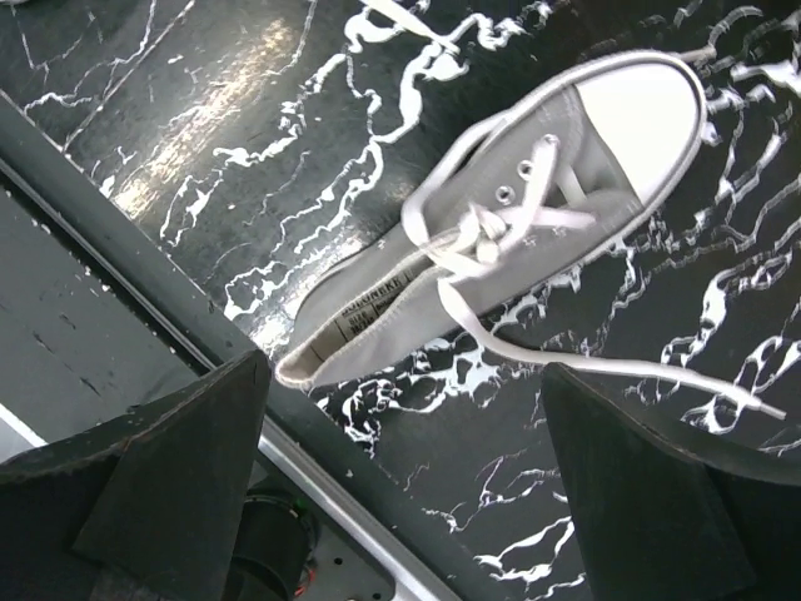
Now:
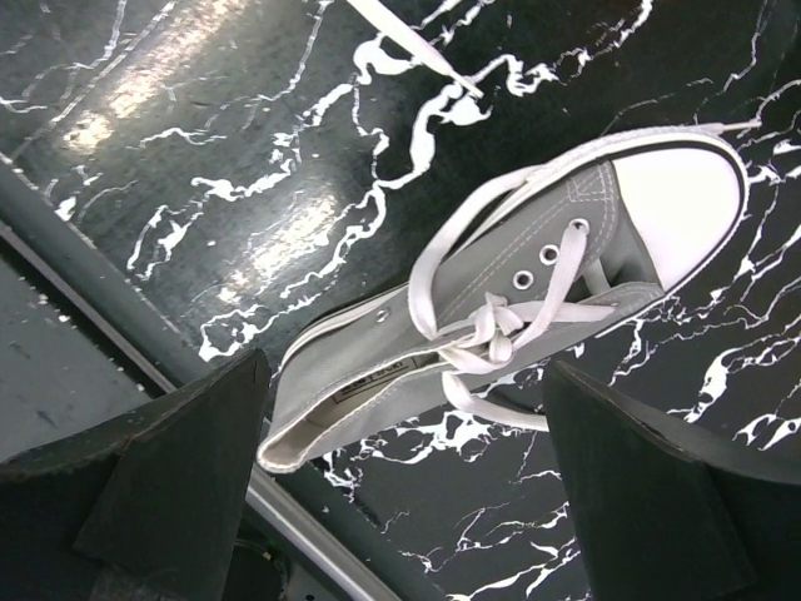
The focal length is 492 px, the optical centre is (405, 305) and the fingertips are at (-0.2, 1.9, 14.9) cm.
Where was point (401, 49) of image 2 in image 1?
[384, 18]
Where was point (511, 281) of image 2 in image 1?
[493, 195]
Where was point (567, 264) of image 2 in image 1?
[542, 173]
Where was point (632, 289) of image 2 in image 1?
[607, 196]
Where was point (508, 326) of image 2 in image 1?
[492, 227]
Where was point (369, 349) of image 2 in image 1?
[372, 271]
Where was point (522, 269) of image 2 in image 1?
[503, 185]
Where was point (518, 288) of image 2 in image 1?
[501, 201]
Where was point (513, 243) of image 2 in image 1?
[492, 164]
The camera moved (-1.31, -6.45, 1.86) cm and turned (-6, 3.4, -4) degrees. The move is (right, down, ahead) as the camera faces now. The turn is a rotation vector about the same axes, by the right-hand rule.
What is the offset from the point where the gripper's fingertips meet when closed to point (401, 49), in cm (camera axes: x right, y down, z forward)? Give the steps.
Same point in image 1: (384, 18)
Lens distortion: small
Corrected for the turn = (384, 18) rotated by (6, -3.4, 4) degrees = (376, -59)
Shift in y = -59 - 49 = -108 px
Pixels from centre = -59 - 305 = -364 px
Depth = (focal length * move down - pixels from centre * move ahead) / shift = (492 * (-6.45) - (-364) * 1.86) / (-108) = (-3173.4 - (-677.04)) / (-108) = -2496.36 / (-108) = 23.1 cm
Right of the camera ~ -0.2 cm
Down from the camera ~ -12.2 cm
Offset = (right, down, depth) - fingertips = (-0.2, -12.2, 23.1) - (-0.2, 1.9, 14.9) = (0.0, -14.1, 8.2) cm
Between the fingers? no
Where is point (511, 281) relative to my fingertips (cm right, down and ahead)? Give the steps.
Same point in image 1: (493, 195)
Lens distortion: small
Corrected for the turn = (493, 195) rotated by (6, -3.4, 4) degrees = (475, 146)
Shift in y = 146 - 281 = -135 px
Pixels from centre = 146 - 305 = -159 px
Depth = (focal length * move down - pixels from centre * move ahead) / shift = (492 * (-6.45) - (-159) * 1.86) / (-135) = (-3173.4 - (-295.74)) / (-135) = -2877.66 / (-135) = 21.3 cm
Right of the camera = (x - centre x) * depth / focal length = (511 - 405) * 21.3 / 492 = 4.6 cm
Down from the camera = (y - centre y) * depth / focal length = (281 - 305) * 21.3 / 492 = -1.0 cm
Offset = (right, down, depth) - fingertips = (4.6, -1.0, 21.3) - (-0.2, 1.9, 14.9) = (4.8, -2.9, 6.4) cm
Between the fingers? no
